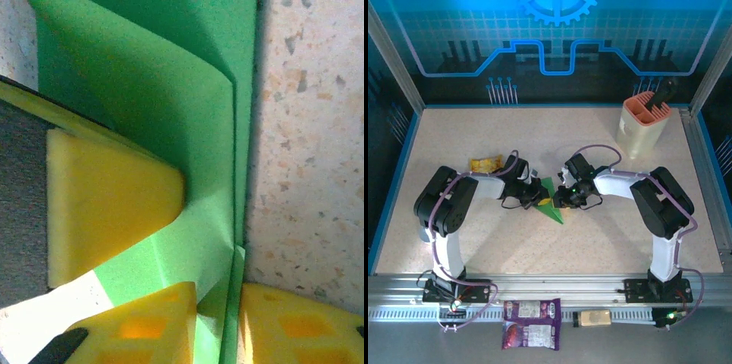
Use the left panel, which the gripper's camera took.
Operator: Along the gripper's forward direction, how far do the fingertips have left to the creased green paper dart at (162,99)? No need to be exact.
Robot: Approx. 2cm.
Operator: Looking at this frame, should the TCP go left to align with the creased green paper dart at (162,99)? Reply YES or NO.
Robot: YES.
